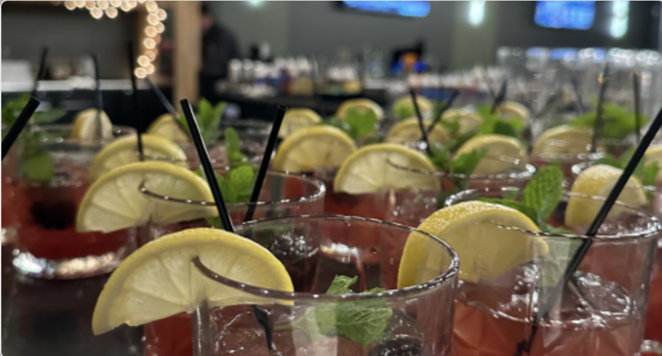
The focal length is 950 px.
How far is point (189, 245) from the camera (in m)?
0.309
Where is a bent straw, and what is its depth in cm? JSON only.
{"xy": [207, 166], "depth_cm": 36.2}
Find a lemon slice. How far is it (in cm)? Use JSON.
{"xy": [181, 280], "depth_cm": 31.1}
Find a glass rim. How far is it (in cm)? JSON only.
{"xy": [345, 296], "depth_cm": 28.5}
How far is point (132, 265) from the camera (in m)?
0.315
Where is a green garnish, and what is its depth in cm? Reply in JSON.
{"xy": [346, 316], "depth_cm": 28.7}
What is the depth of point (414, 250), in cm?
33.3
